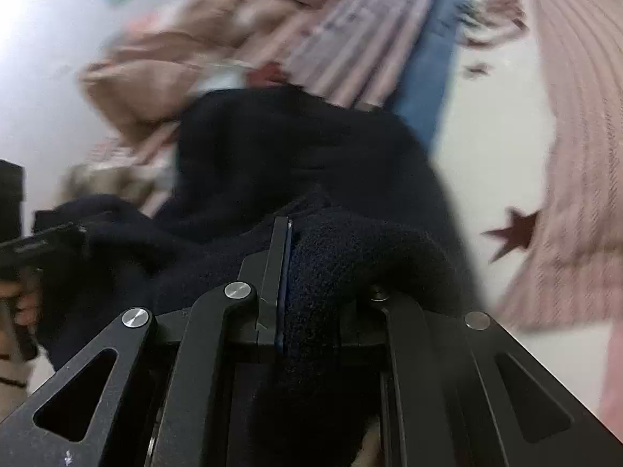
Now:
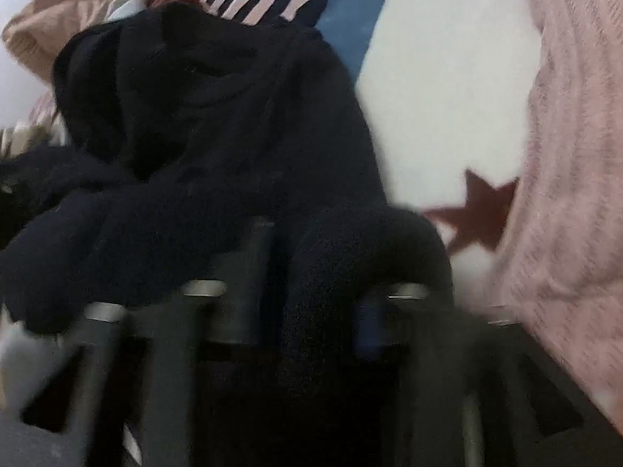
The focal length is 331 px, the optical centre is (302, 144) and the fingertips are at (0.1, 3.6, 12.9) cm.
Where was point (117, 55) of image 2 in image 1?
[232, 121]
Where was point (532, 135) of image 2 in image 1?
[548, 184]
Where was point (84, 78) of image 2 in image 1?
[201, 137]
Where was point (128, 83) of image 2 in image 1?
[248, 144]
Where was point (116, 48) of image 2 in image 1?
[231, 115]
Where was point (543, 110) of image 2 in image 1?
[553, 168]
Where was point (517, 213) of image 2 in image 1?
[541, 227]
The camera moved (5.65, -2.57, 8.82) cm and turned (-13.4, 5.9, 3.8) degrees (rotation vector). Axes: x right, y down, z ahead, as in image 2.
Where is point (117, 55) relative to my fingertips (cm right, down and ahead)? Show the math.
Match in image 1: (232, 121)
Lens distortion: too large to triangulate
Depth ≈ 25.4 cm
Right of the camera ≈ -16.5 cm
Down from the camera ≈ -8.0 cm
From the fingertips = (right, down, depth) − fingertips = (-16.5, -8.0, 25.4) − (0.1, 3.6, 12.9) = (-16.6, -11.6, 12.5) cm
Between the fingers? no
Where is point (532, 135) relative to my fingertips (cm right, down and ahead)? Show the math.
Match in image 1: (548, 184)
Lens distortion: too large to triangulate
Depth ≈ 12.5 cm
Right of the camera ≈ 10.6 cm
Down from the camera ≈ -0.4 cm
From the fingertips = (right, down, depth) − fingertips = (10.6, -0.4, 12.5) − (0.1, 3.6, 12.9) = (10.5, -4.0, -0.4) cm
Between the fingers? no
